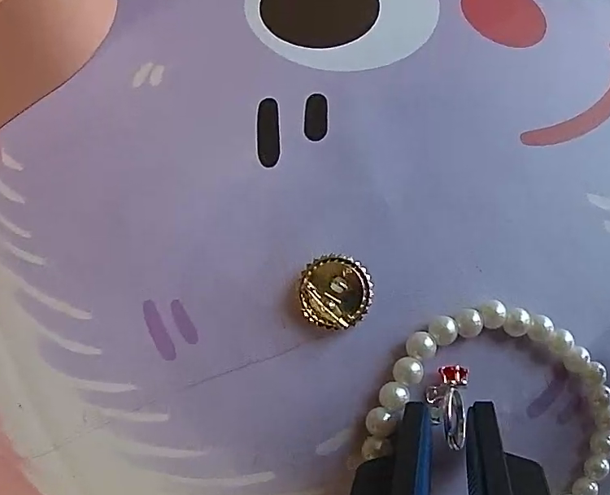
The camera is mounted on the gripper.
> How far into the scene is the red stone @ (453, 375), counting from the camera?
Approximately 12.4 centimetres.
> Let me check the distance from the gold round brooch @ (337, 293) to the cartoon mat @ (442, 108).
About 6.8 centimetres.
> The gold round brooch @ (337, 293) — depth?
12.8 centimetres or so.
> Which is closer: the spot at pixel (446, 93), the spot at pixel (485, 416)?
The spot at pixel (485, 416) is in front.
> I want to know how far the cartoon mat @ (442, 108) is from the camera.
That's 14.9 centimetres.
> What is the depth value of the spot at pixel (260, 110)?
Estimated at 14.8 centimetres.
